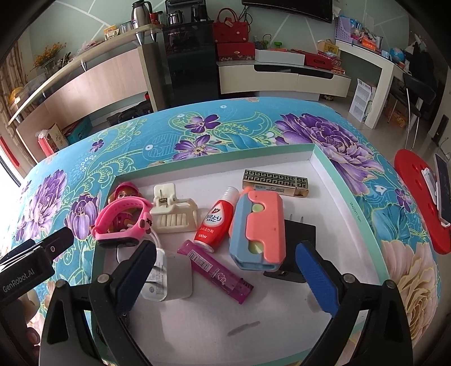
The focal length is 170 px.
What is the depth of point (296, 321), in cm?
11.7
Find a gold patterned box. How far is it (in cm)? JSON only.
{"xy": [274, 181], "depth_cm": 19.9}
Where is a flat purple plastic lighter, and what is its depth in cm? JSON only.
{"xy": [215, 271], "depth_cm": 14.5}
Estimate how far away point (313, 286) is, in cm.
7.7
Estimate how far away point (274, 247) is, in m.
0.116
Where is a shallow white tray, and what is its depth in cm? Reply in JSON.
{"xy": [351, 205], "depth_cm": 16.3}
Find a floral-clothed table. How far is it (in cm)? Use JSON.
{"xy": [253, 132], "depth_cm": 28.5}
